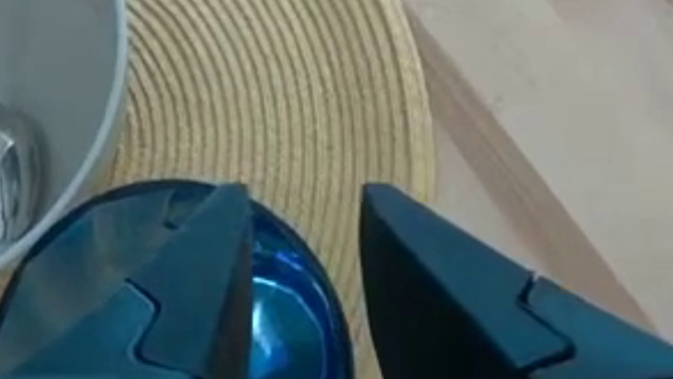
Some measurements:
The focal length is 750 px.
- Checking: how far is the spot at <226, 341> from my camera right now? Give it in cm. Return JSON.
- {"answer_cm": 7.4}
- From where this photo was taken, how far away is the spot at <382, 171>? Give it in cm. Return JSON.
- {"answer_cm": 29.1}
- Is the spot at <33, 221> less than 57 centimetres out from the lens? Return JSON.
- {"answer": true}
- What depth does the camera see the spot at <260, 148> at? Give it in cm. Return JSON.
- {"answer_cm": 29.8}
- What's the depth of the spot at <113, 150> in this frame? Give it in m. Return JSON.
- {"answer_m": 0.275}
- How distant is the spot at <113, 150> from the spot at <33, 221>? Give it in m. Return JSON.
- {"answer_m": 0.050}
